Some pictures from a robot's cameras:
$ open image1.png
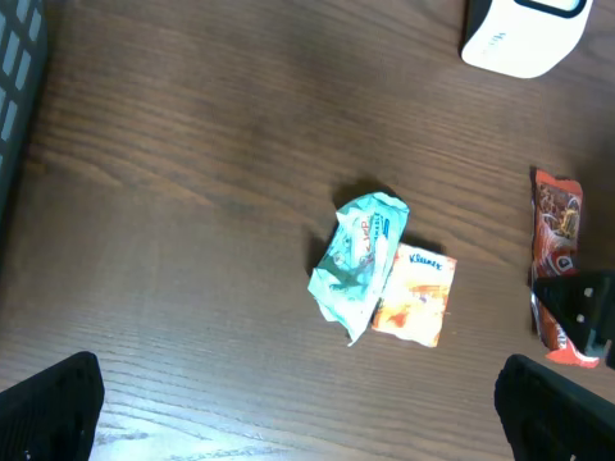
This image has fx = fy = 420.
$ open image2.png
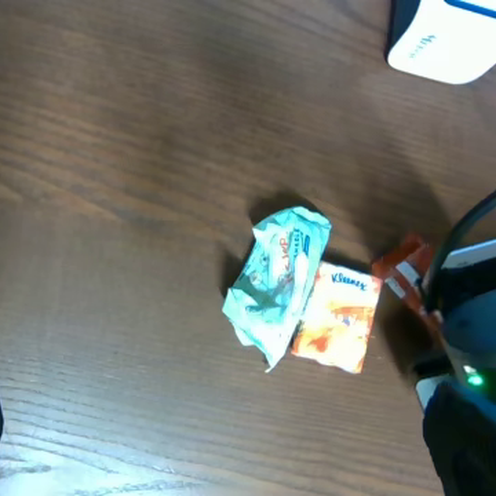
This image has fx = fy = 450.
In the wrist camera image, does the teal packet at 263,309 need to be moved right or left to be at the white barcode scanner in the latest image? right
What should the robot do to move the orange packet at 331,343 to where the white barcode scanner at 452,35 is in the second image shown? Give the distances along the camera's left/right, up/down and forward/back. 100 mm right, 235 mm up, 20 mm forward
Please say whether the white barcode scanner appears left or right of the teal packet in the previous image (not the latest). right
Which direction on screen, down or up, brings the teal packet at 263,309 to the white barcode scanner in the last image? up
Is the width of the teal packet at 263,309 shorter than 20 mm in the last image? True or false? false
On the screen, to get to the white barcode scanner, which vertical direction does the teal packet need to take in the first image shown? up
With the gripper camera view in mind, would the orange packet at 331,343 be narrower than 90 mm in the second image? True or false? true
